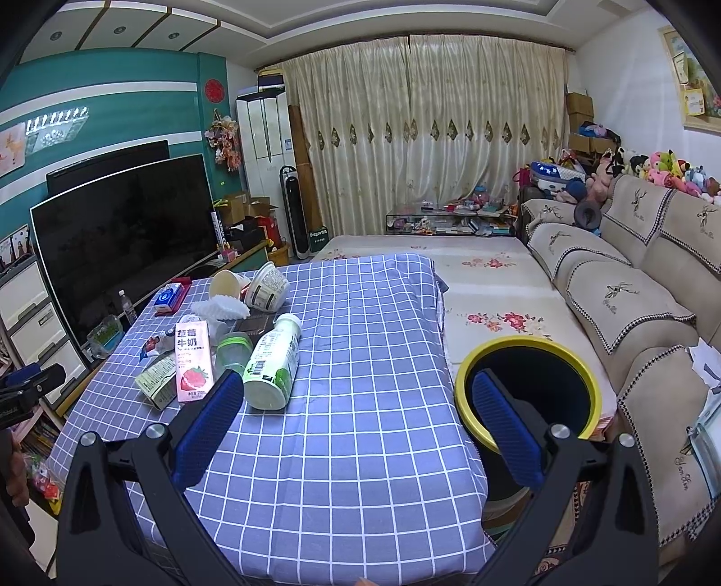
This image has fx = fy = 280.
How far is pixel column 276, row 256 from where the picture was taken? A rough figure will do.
approx. 244 cm
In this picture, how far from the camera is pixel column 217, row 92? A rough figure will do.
approx. 190 cm
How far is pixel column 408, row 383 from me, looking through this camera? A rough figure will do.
approx. 31 cm
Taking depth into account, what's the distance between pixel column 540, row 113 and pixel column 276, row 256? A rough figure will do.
approx. 301 cm
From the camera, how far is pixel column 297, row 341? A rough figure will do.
approx. 40 cm
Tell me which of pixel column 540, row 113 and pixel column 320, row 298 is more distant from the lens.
pixel column 540, row 113
